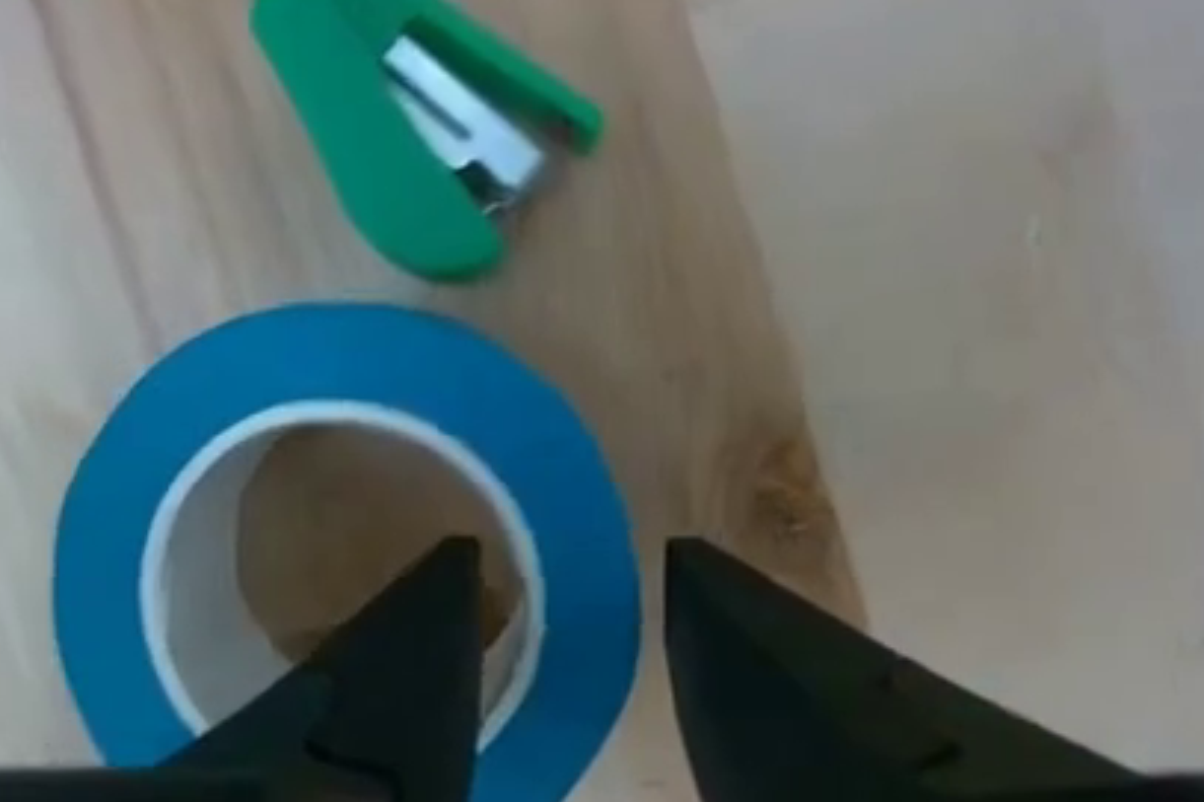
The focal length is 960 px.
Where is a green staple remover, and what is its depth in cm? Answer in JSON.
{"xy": [415, 93], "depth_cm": 10.3}
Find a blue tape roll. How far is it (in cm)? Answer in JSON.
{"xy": [312, 365], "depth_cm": 9.8}
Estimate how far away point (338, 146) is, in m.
0.104
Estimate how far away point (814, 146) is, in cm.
11.5
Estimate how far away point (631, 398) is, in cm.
11.9
